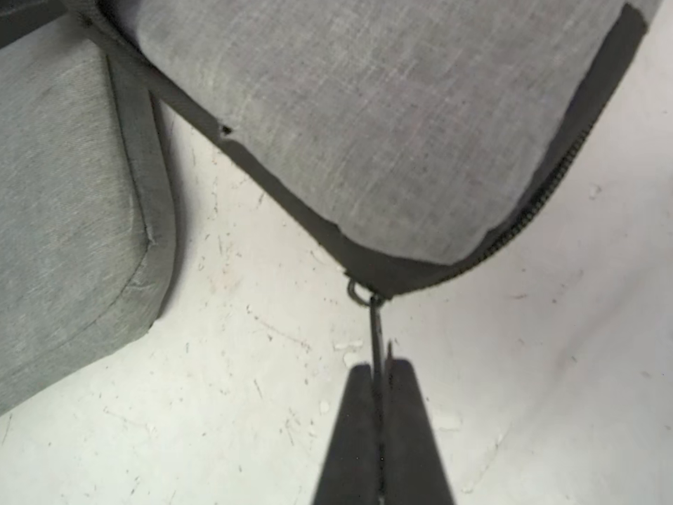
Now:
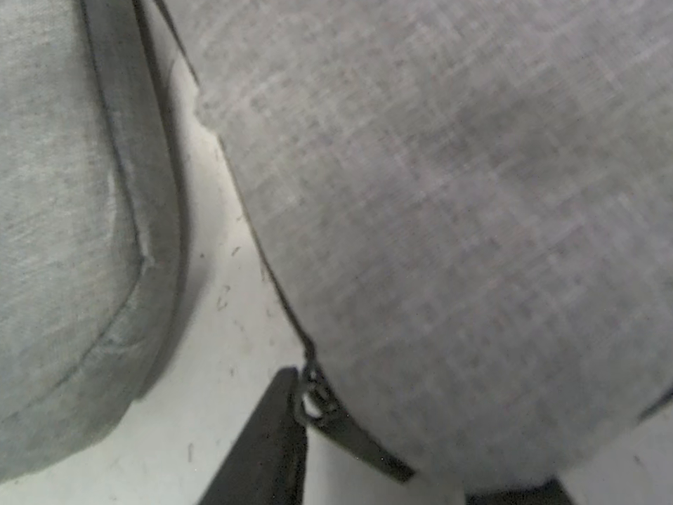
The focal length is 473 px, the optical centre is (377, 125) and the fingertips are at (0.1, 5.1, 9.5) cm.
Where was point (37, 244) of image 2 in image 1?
[97, 236]
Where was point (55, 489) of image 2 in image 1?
[124, 369]
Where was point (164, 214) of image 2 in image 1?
[162, 216]
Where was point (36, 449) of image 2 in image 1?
[106, 340]
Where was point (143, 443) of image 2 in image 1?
[164, 343]
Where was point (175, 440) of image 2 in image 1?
[179, 341]
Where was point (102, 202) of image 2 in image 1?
[127, 212]
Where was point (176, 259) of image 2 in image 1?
[168, 240]
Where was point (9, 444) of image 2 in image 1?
[94, 338]
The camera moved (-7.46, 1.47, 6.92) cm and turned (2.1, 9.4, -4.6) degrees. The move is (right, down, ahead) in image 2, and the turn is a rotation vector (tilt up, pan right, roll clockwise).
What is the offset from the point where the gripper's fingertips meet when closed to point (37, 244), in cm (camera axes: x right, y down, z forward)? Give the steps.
In image 1: (97, 236)
Lens distortion: small
With the camera's turn undone = (97, 236) rotated by (-2.1, -9.4, 4.6) degrees = (-34, 240)
Shift in x = -34 - 37 = -71 px
Pixels from centre = -34 - 377 = -411 px
Depth = (focal length * move right - pixels from centre * move ahead) / shift = (473 * (-7.46) - (-411) * 6.92) / (-71) = (-3528.58 - (-2844.12)) / (-71) = -684.46 / (-71) = 9.6 cm
Right of the camera = (x - centre x) * depth / focal length = (37 - 377) * 9.6 / 473 = -6.9 cm
Down from the camera = (y - centre y) * depth / focal length = (244 - 125) * 9.6 / 473 = 2.4 cm
Offset = (right, down, depth) - fingertips = (-6.9, 2.4, 9.6) - (0.1, 5.1, 9.5) = (-7.0, -2.7, 0.1) cm
Between the fingers? no
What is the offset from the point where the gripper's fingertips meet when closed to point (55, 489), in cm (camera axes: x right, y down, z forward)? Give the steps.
In image 1: (124, 369)
Lens distortion: small
With the camera's turn undone = (124, 369) rotated by (-2.1, -9.4, 4.6) degrees = (-17, 394)
Shift in y = 394 - 489 = -95 px
Pixels from centre = 394 - 125 = 269 px
Depth = (focal length * move down - pixels from centre * move ahead) / shift = (473 * 1.47 - 269 * 6.92) / (-95) = (695.31 - 1861.48) / (-95) = -1166.17 / (-95) = 12.3 cm
Right of the camera ≈ -8.4 cm
Down from the camera ≈ 8.9 cm
Offset = (right, down, depth) - fingertips = (-8.4, 8.9, 12.3) - (0.1, 5.1, 9.5) = (-8.5, 3.8, 2.8) cm
Between the fingers? no
